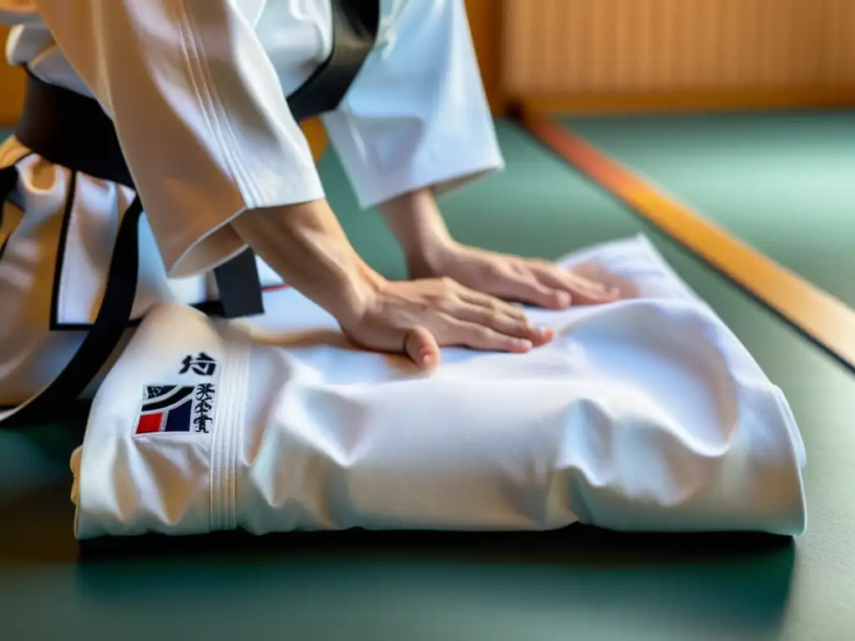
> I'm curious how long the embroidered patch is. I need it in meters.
0.063
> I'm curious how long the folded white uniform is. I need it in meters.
0.544
